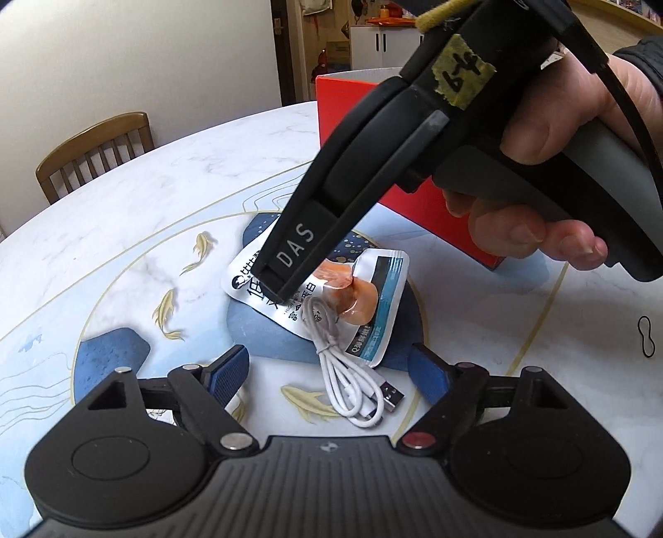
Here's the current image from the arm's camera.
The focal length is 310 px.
**What's the length of the vector from point [304, 86] to point [169, 474]?
1) 3303 millimeters
2) 943 millimeters
3) 6182 millimeters
4) 1765 millimeters**
1

**Range to point [484, 465]?
1) 29 millimeters
2) 17 millimeters
3) 47 millimeters**
3

**Camera-to-point [345, 441] range?
1) 61 millimeters
2) 120 millimeters**
1

